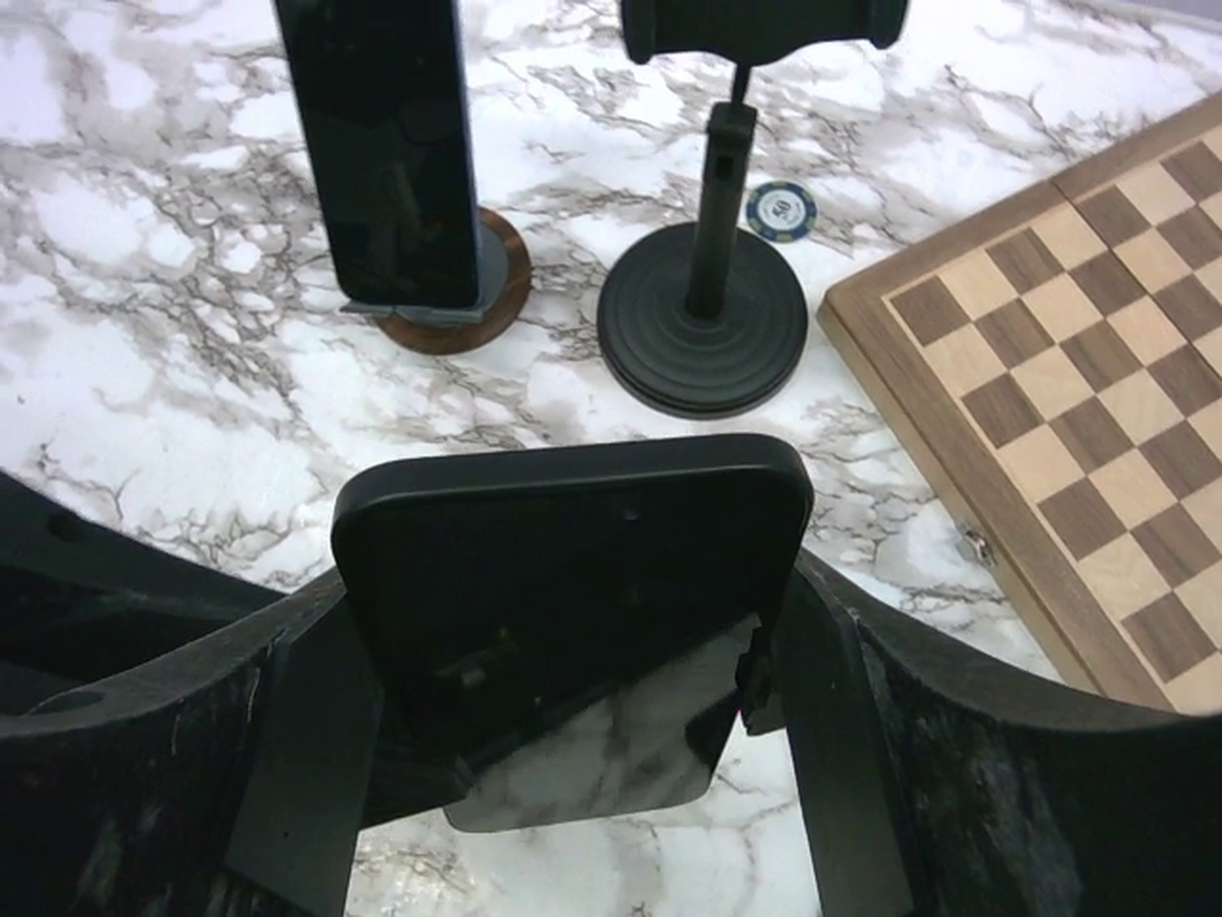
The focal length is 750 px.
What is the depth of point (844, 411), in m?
0.391
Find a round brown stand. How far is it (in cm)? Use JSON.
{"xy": [426, 339], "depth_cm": 40.4}
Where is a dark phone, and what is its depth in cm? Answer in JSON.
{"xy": [375, 65], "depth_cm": 29.3}
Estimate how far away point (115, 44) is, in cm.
47.7
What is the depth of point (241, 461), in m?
0.391
